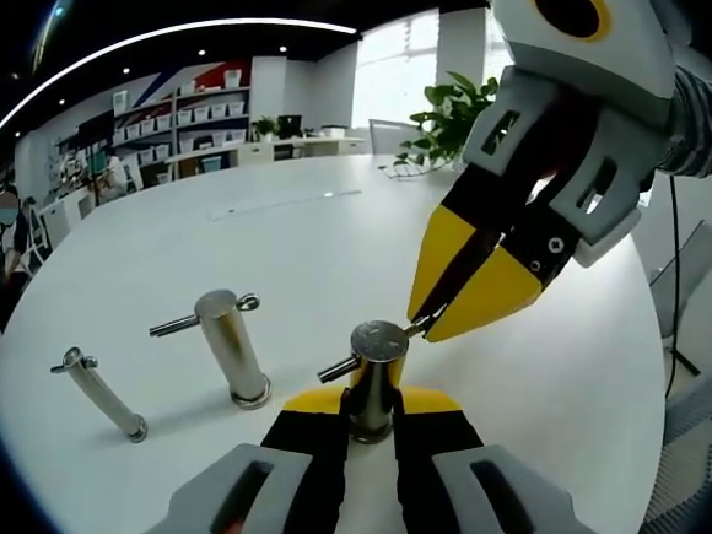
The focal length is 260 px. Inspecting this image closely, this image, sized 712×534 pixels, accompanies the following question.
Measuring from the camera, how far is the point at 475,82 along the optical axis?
1916 millimetres

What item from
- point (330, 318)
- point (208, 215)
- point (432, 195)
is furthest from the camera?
point (432, 195)

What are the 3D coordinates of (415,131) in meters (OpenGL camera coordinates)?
(0.350, 0.811, -1.381)

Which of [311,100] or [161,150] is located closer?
[161,150]

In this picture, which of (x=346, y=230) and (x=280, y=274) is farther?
(x=346, y=230)

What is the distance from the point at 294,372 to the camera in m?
0.143

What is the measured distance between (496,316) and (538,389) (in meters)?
0.107

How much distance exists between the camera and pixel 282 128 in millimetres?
3134

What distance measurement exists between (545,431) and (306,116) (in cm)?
590.8

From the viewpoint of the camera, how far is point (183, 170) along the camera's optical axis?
139.88 inches

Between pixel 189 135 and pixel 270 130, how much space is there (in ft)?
7.365

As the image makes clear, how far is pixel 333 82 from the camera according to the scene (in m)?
4.057

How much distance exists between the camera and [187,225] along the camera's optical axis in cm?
34.7

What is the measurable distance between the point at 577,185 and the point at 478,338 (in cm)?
13.5

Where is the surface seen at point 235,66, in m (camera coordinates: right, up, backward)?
(-2.408, 3.940, -3.564)

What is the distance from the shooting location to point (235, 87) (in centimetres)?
361.9

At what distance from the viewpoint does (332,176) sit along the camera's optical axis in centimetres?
65.3

